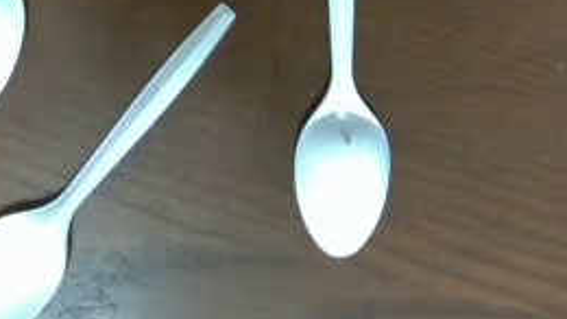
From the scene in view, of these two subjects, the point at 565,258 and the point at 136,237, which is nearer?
the point at 136,237

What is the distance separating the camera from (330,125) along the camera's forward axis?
286 millimetres

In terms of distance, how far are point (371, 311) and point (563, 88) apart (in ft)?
0.385

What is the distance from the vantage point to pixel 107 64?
0.886 ft

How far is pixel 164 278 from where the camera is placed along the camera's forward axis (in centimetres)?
28.2

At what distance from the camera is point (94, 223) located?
0.275 metres

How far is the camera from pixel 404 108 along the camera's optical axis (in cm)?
29.2

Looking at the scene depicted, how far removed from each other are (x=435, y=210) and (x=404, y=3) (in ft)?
0.274

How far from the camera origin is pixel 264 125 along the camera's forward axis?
283mm

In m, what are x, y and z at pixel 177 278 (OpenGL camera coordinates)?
(-0.043, -0.048, -0.282)

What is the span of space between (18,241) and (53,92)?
6.0cm

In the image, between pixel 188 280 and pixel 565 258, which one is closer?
pixel 188 280

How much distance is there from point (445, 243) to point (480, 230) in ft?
0.049

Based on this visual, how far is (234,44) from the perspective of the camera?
0.912 feet

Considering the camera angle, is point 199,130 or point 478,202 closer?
point 199,130

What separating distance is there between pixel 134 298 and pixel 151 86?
8.5cm

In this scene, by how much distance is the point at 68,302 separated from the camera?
27.6 centimetres

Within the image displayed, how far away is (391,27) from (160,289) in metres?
0.139

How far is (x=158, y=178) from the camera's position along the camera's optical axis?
0.910 ft

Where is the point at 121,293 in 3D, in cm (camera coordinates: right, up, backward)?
(-6.6, -5.4, -27.9)

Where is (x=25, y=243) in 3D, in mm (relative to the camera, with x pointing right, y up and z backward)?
(-102, -33, -269)
